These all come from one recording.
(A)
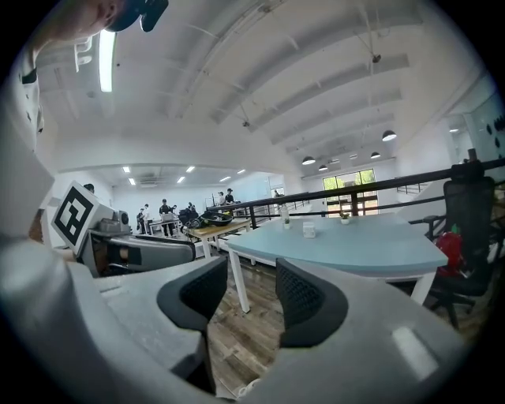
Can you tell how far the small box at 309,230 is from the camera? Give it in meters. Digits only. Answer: 0.67
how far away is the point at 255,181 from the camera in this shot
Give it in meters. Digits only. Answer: 6.32
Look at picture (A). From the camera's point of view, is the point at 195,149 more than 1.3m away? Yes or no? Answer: Yes
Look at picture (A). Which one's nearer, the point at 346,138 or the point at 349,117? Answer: point at 349,117
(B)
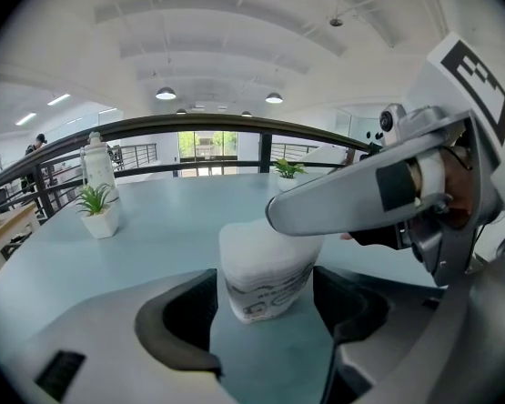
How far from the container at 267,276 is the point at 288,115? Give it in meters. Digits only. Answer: 6.10
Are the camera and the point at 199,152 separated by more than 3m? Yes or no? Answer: Yes
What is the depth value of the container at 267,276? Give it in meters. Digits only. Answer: 0.07
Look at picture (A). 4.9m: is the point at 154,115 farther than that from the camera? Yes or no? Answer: No
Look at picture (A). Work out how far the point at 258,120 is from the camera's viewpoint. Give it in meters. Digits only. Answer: 3.75
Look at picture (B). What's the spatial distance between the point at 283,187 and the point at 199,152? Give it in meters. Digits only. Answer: 6.90
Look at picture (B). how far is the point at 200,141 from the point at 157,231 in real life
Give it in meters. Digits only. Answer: 6.92
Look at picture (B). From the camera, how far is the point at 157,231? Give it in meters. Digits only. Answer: 0.21
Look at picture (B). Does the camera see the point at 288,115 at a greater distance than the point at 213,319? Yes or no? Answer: Yes
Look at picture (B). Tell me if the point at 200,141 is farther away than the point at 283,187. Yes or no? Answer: Yes
